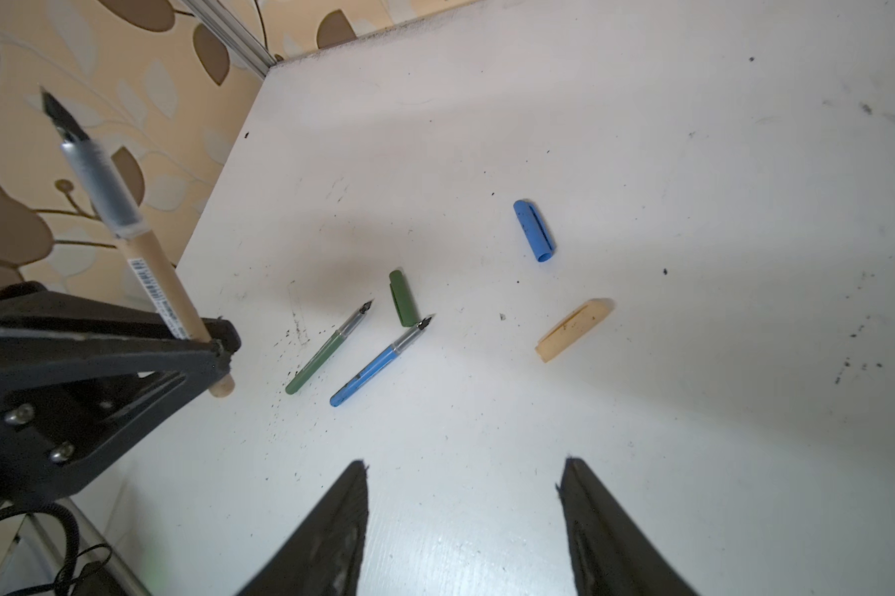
[request] How far is the green pen at x=355, y=318 displaced sideways from the gripper fingers? Give it in mm.
[reply] 106 to the left
[request] Determine the left-right offset of the blue cap from the fingertips. Give it in mm.
[reply] 65 to the right
[request] Do I correct left or right to get aligned with the blue pen at x=399, y=345?
[reply] left
[request] How far away along the pointing direction is the green pen at x=355, y=318 from the gripper fingertips? Give it in mm.
[reply] 225
[request] How far forward must the end effector still travel before its fingertips draw level with the blue cap? Give it in mm.
[reply] 197
[request] Would moving the gripper 300 mm in its pointing direction leave it still before the blue pen at x=399, y=345?
[reply] No
